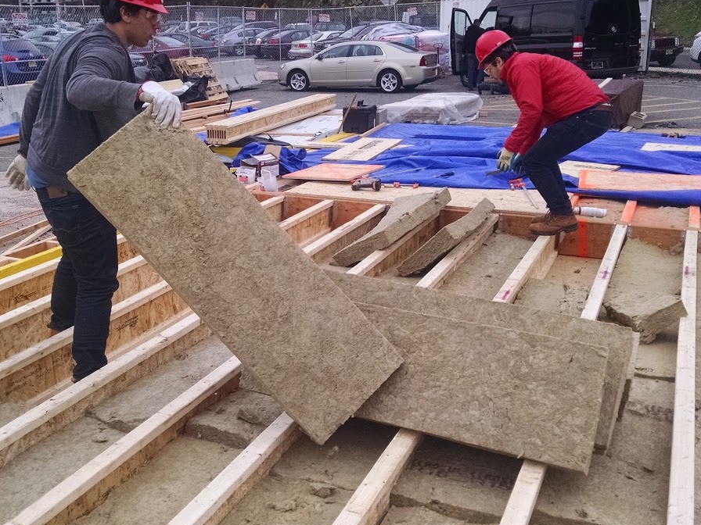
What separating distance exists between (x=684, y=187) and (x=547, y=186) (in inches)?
64.8

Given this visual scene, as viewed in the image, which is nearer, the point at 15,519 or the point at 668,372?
the point at 15,519

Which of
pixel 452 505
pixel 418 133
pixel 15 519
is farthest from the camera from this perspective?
pixel 418 133

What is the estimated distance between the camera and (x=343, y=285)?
3.27 metres

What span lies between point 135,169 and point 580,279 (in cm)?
326

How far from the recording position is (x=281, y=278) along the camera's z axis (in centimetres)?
266

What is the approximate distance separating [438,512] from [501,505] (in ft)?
0.67

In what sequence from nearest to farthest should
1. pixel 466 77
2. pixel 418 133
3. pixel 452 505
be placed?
1. pixel 452 505
2. pixel 418 133
3. pixel 466 77

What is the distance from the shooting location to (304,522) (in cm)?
237

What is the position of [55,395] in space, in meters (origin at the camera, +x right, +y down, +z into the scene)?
(-1.17, 0.53, 2.91)

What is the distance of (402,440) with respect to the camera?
8.61 feet

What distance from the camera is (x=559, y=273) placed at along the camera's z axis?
4.99 meters

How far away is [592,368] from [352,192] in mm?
3627

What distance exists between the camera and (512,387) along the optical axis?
2.69 m

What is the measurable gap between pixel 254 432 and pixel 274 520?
47 cm

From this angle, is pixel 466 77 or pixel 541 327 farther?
pixel 466 77

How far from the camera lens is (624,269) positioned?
4834 millimetres

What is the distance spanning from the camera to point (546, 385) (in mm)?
2663

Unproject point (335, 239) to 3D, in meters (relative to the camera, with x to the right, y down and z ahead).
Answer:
(-0.10, -0.15, 4.95)

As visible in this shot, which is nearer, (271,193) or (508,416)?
(508,416)

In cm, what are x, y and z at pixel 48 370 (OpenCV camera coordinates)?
(-140, 50, 338)

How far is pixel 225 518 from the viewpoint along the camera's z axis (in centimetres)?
234

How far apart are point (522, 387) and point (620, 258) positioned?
8.59 feet
